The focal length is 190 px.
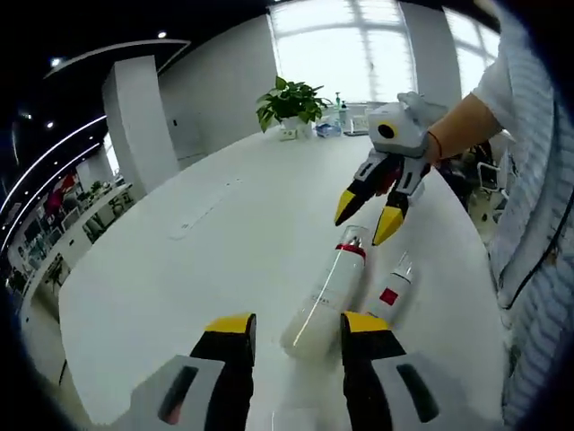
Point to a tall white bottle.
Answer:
(328,292)

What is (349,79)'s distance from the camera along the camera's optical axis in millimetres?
1685

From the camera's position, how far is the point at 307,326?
0.14 m

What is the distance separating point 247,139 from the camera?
4.117ft

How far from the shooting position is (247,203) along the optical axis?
0.41 meters

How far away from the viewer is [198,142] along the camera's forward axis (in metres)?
2.52

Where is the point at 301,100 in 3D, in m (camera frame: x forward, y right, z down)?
(0.861, 0.033, -0.689)

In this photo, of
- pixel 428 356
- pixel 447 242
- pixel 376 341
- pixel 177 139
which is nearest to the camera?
pixel 376 341

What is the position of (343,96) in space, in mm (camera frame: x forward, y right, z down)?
(1851, 575, -1585)

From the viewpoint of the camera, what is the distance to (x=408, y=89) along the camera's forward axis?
1.53 metres

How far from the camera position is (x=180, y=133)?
8.027 ft

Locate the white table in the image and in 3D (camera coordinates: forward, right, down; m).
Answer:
(179, 270), at (0.267, -0.192, 0.072)

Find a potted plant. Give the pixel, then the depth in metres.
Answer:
(287, 101), 0.854 metres

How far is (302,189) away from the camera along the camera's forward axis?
1.387 feet

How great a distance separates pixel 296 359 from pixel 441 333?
15.4cm

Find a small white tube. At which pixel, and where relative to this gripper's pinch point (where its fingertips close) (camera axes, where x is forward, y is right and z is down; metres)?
(391, 292), offset (0.034, 0.095, 0.012)

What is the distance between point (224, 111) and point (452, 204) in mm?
2798

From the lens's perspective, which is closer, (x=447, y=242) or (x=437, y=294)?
(x=437, y=294)

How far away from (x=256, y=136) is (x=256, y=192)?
1.06 m

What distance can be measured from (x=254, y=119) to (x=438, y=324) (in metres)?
2.67
